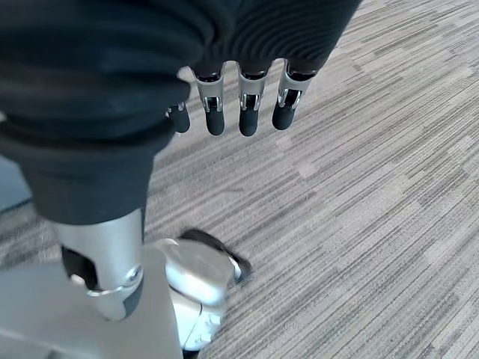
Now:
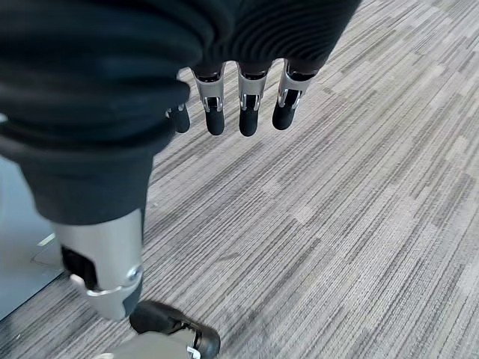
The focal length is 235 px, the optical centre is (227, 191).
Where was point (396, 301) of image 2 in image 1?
[367, 254]
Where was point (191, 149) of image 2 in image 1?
hidden
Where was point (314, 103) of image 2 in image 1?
[341, 77]
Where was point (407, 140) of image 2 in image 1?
[417, 128]
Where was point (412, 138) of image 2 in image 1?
[423, 128]
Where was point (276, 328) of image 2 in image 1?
[262, 250]
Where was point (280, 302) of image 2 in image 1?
[270, 232]
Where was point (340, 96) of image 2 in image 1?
[367, 76]
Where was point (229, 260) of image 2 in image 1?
[234, 193]
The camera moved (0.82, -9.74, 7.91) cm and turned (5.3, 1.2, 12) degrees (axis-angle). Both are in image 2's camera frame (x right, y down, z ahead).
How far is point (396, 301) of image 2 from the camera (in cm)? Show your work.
Same point in image 1: (367, 254)
Lens distortion: small
Without the rotation = (367, 254) rotated by (-5.3, -1.2, -12) degrees = (376, 246)
Shift in y = 246 - 301 = -55 px
Pixels from centre = 246 - 191 = 55 px
Depth = (focal length * move down - pixels from centre * move ahead) / shift = (235 * (-9.74) - 55 * 7.91) / (-55) = (-2288.9 - 435.05) / (-55) = -2723.95 / (-55) = 49.5 cm
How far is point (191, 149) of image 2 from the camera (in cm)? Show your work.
Same point in image 1: hidden, so can't triangulate
Estimated depth: about 65.5 cm
